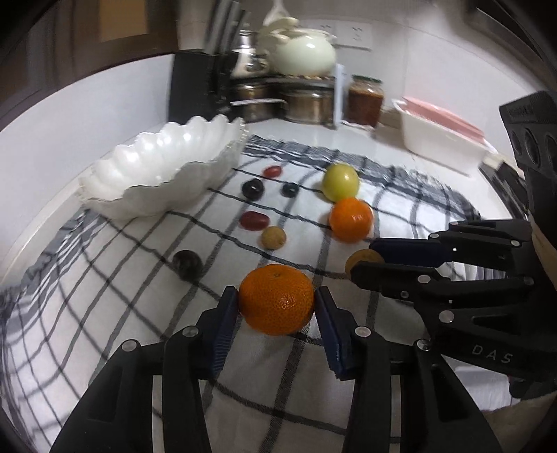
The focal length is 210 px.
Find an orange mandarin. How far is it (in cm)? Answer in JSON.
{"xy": [276, 299], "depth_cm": 10.7}
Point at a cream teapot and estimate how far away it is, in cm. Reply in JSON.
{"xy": [301, 54], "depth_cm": 34.6}
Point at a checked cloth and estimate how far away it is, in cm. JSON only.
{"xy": [104, 296], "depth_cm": 16.6}
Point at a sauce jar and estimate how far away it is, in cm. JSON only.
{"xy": [366, 101], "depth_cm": 43.4}
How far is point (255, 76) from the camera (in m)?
0.434
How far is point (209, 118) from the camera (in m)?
0.375
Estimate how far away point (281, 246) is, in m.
0.205
